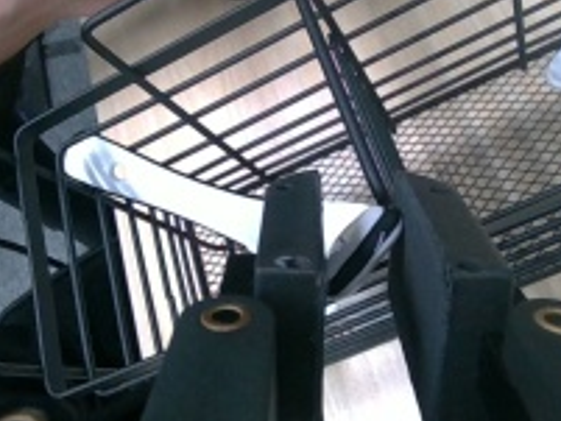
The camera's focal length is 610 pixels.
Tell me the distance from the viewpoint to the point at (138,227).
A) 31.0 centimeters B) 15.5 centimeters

A) 31.0 centimeters

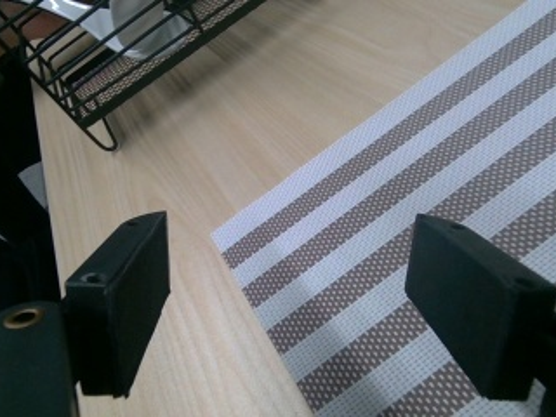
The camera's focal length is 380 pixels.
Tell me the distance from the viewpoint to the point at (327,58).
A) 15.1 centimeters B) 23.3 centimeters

B) 23.3 centimeters

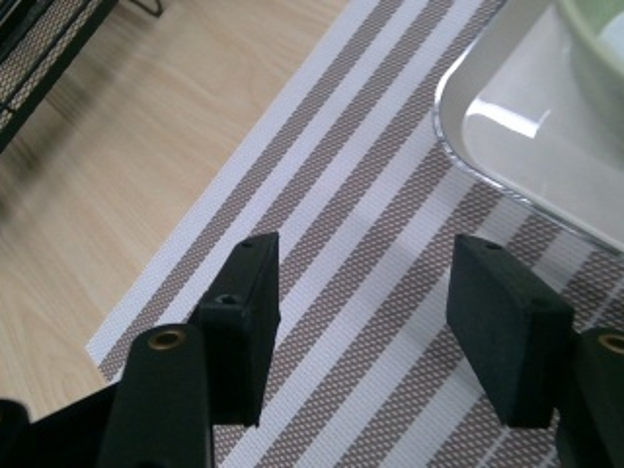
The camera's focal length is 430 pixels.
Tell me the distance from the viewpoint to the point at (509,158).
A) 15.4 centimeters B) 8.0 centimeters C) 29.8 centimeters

A) 15.4 centimeters

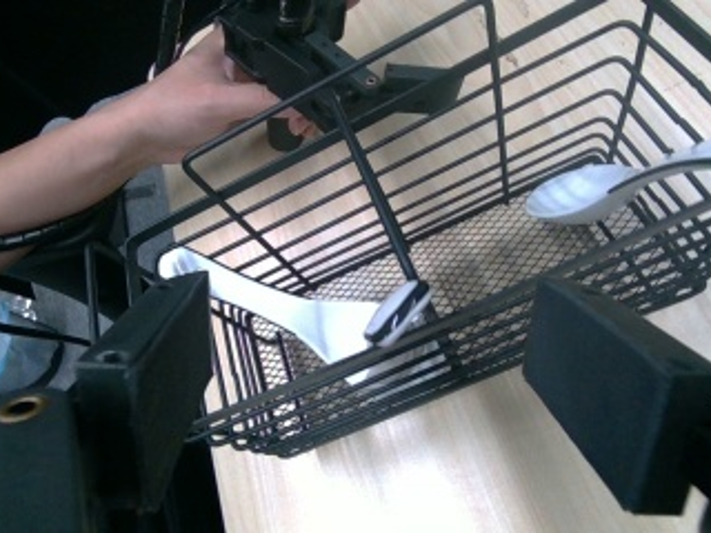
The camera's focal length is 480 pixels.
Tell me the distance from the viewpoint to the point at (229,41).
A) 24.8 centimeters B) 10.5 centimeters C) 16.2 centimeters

A) 24.8 centimeters

